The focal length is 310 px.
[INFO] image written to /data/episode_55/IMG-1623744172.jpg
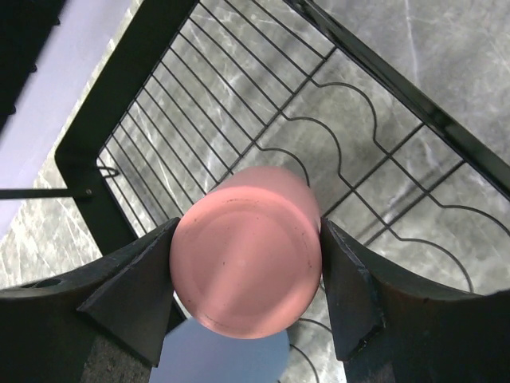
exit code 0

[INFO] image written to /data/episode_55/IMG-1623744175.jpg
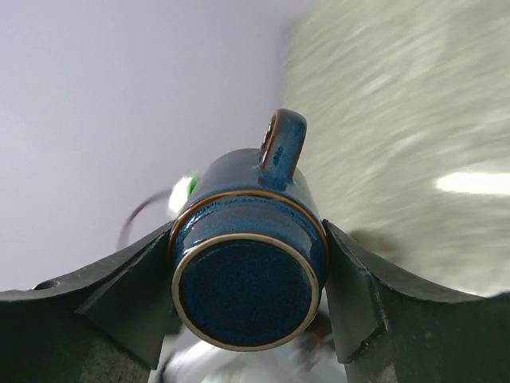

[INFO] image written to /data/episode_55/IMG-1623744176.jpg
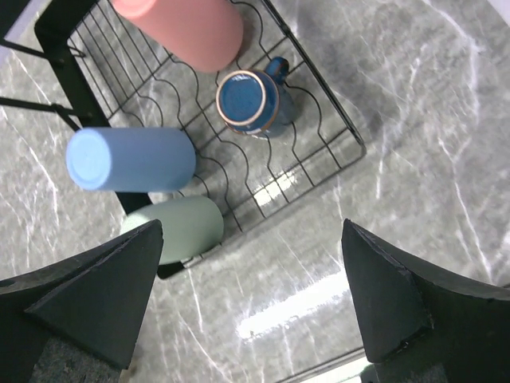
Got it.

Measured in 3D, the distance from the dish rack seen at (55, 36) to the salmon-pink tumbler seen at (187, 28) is 28.6 cm.
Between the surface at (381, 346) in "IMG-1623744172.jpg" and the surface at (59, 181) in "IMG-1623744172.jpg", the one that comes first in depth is the surface at (381, 346) in "IMG-1623744172.jpg".
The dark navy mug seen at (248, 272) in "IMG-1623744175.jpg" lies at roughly 10.3 cm from the camera.
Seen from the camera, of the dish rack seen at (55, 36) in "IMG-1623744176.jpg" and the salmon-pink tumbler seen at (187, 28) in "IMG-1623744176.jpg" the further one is the dish rack.
